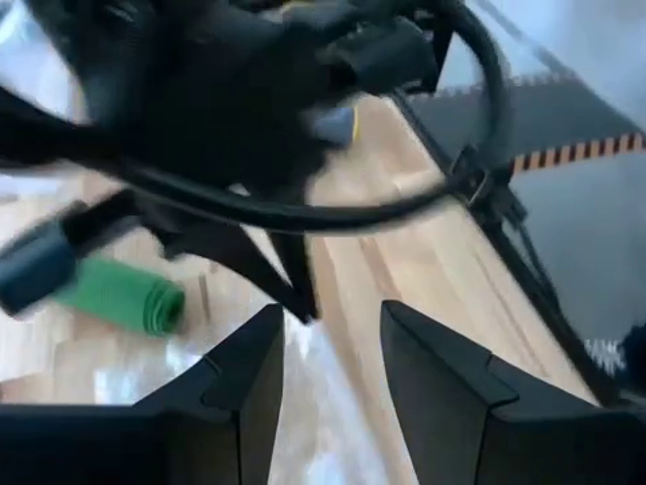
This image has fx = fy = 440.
Q1. Compared with the spot at pixel (65,464), is the spot at pixel (522,33) farther from the camera?
(A) Yes (B) No
A1. A

Q2. Guess how far the spot at pixel (634,33) is from the lens.
(A) 107cm (B) 316cm (C) 153cm (D) 220cm
A2. D

Q3. Which is the closer of the two, the spot at pixel (377,50) or the spot at pixel (385,198)?
(A) the spot at pixel (377,50) (B) the spot at pixel (385,198)
A3. A

Q4. Is the spot at pixel (108,392) at less than 40cm from the camera?
(A) No (B) Yes
A4. B

Q5. depth from camera for the spot at pixel (413,135)
(A) 48cm (B) 16cm (C) 85cm (D) 28cm
A5. A

